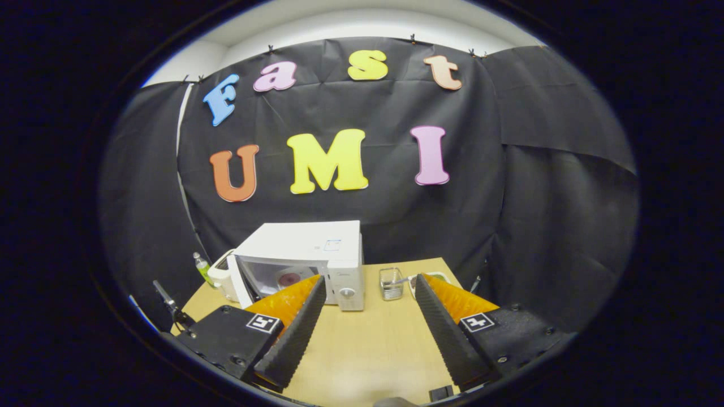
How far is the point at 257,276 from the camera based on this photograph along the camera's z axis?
527 mm

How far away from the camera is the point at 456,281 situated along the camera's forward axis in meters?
0.596

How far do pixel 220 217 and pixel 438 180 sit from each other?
1.178m

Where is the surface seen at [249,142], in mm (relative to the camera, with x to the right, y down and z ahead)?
(-542, -359, 689)

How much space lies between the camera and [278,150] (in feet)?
2.353

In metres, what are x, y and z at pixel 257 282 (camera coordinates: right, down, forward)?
(-0.382, 0.305, 0.520)

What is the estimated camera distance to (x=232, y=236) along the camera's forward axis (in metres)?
0.835

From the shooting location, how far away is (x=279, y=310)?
0.085 meters

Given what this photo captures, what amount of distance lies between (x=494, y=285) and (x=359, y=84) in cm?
146.7

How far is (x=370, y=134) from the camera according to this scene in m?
0.738

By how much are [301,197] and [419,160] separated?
568 millimetres

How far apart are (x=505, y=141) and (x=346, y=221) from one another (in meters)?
0.905

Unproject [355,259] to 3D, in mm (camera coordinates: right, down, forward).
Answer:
(-20, 154, 460)

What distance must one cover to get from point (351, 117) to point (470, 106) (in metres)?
0.596

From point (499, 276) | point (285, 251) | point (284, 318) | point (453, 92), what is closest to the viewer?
point (284, 318)

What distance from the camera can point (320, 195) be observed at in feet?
2.647

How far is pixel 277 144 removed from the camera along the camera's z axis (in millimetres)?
708

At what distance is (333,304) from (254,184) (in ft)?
2.281

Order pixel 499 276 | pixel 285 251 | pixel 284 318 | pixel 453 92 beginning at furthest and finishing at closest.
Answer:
1. pixel 499 276
2. pixel 453 92
3. pixel 285 251
4. pixel 284 318

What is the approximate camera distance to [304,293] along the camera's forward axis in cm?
11.2

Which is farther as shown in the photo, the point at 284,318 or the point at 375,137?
the point at 375,137

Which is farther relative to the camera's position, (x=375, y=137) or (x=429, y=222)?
(x=429, y=222)
